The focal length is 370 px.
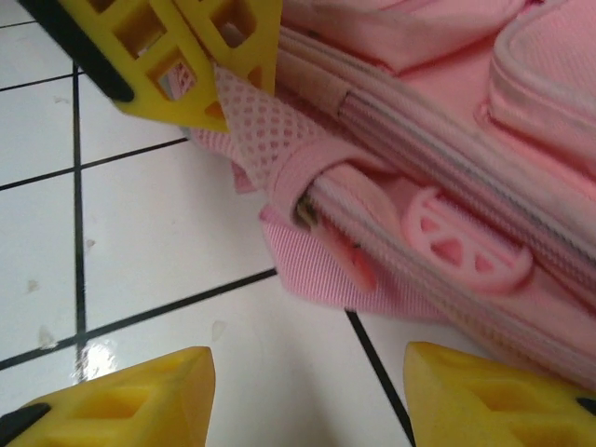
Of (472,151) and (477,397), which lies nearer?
(477,397)

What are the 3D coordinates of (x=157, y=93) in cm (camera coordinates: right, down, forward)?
(-3.4, -3.3, 9.0)

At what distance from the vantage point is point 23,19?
304 millimetres

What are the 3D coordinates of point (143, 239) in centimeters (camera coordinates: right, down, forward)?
(-6.9, 0.6, 16.5)

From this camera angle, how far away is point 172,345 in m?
0.14

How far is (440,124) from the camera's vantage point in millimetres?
105

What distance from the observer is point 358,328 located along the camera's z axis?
138 mm

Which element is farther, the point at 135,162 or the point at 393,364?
the point at 135,162

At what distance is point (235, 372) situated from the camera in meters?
0.13

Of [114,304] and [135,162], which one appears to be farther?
[135,162]

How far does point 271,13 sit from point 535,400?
100mm

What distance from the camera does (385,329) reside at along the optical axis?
13.8cm

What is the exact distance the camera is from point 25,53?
27.0 cm

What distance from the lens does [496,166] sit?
9.7 centimetres

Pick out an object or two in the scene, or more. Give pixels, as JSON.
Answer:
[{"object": "mesh pocket", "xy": [252, 122]}]

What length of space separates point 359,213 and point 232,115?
0.04m

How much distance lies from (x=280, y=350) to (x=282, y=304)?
0.02 m

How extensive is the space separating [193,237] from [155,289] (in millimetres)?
28
